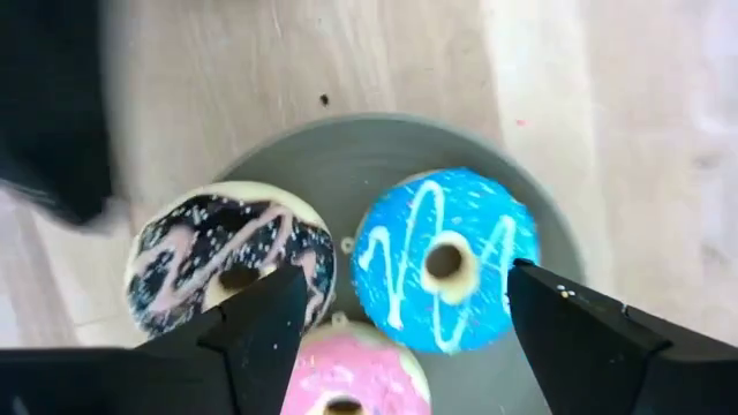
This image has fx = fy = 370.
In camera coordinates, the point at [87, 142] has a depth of 161mm.
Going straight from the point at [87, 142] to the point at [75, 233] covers 44mm.
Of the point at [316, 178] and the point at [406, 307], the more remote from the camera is the point at [316, 178].
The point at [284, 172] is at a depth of 167mm.
